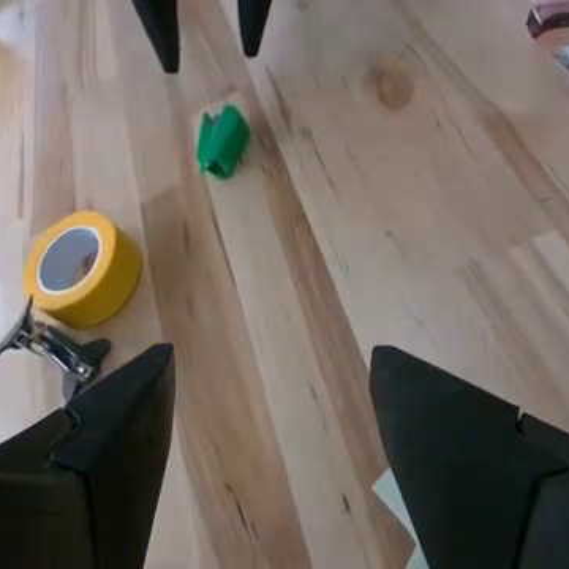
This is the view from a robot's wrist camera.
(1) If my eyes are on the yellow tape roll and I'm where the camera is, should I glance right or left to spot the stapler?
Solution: Right
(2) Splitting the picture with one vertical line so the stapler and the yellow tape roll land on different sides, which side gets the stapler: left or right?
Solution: Right
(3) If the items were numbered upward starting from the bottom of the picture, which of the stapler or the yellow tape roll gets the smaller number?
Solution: The yellow tape roll
